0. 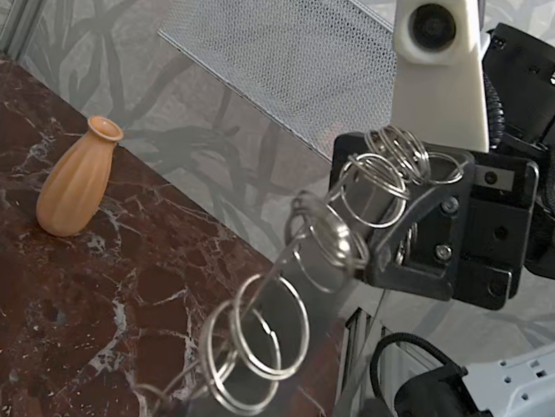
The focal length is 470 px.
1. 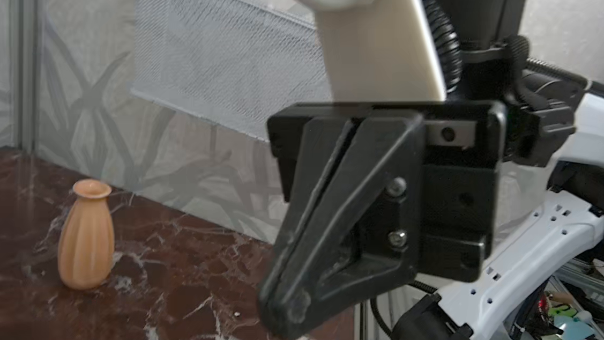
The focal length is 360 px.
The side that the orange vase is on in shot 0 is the left.
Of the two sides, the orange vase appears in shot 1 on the left.
